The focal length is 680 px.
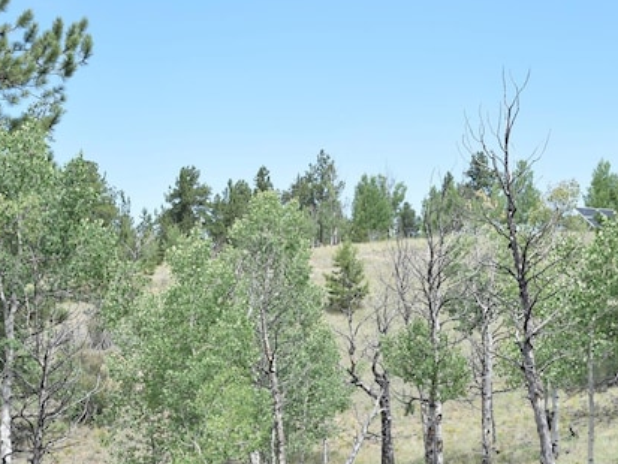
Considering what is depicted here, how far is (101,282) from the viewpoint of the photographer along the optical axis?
56.8 feet

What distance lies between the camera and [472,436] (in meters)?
31.4

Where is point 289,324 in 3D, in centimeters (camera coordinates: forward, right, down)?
(2527, -74, 343)

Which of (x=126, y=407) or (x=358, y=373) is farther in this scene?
(x=358, y=373)

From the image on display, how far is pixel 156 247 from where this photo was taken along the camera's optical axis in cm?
5063

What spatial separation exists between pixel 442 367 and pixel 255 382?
6237 mm

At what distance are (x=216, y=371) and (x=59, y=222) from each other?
5.85m

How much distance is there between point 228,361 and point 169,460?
228 inches

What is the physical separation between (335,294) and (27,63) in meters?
36.6

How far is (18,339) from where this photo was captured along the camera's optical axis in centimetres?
1657

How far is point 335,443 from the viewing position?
36709mm

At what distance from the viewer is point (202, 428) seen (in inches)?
712

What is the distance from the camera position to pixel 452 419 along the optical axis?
35633mm

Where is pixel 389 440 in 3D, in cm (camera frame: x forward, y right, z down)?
(2638, 310, 807)

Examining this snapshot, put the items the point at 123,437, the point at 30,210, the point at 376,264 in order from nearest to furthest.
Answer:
the point at 30,210 → the point at 123,437 → the point at 376,264

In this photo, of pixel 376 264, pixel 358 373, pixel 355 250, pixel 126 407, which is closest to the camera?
pixel 126 407

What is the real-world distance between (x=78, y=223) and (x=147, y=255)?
26976 millimetres

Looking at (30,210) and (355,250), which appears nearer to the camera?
(30,210)

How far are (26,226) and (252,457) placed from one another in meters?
11.6

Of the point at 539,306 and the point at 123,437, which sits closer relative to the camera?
the point at 539,306

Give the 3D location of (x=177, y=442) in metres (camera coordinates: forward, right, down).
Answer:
(18.46, -3.63, 5.80)

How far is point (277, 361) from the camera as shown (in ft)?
82.3

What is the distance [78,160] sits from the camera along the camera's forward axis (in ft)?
56.9
